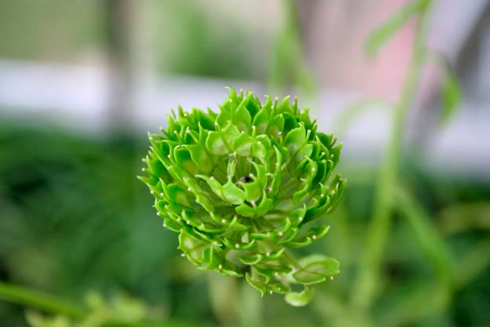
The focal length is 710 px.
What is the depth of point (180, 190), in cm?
10.1
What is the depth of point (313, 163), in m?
0.099
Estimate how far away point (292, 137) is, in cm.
10.2
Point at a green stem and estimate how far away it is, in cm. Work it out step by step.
Pixel: (389, 180)
Edge pixels: (360, 312), (426, 10)
Span in pixels = √((426 - 360)² + (312 - 10)²) = 309 px
Real span ≈ 6.9 cm
Depth = focal length · real span / span in pixels = 710 · 6.9 / 309 = 15.9 cm
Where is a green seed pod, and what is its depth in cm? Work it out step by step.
Pixel: (247, 191)
Edge pixels: (178, 111), (324, 279)
Span in pixels = √((324 - 178)² + (279 - 111)²) = 223 px
Real span ≈ 3.2 cm
Depth = focal length · real span / span in pixels = 710 · 3.2 / 223 = 10.2 cm
